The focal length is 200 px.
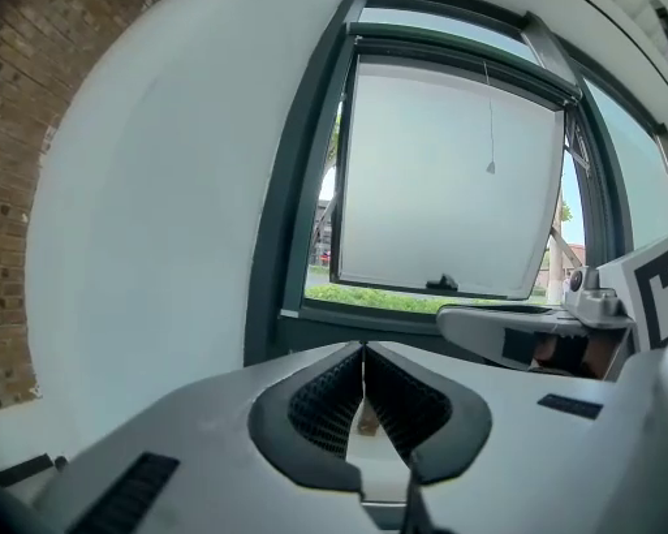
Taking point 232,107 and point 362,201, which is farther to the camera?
point 362,201

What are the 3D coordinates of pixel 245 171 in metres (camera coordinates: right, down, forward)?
(-0.136, -0.140, 0.267)

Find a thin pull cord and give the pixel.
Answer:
[491, 168]

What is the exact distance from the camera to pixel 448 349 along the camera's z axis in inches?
12.02

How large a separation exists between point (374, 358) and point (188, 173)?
24.3cm

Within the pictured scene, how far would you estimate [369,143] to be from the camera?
1.763 ft

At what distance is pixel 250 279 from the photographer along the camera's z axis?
330 mm

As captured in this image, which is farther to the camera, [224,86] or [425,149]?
[425,149]

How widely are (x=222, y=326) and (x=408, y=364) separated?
0.926 feet

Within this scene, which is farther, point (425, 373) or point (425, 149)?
point (425, 149)

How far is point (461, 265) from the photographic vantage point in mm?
610

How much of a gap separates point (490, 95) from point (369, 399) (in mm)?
845

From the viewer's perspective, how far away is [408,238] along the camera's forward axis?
0.621 metres

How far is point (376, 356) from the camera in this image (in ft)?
0.313

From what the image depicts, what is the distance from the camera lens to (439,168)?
1.703 ft

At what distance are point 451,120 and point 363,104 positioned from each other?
11.23 inches

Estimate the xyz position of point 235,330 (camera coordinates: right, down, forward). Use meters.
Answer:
(-0.161, 0.104, 0.307)

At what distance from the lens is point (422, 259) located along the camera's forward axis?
25.01 inches
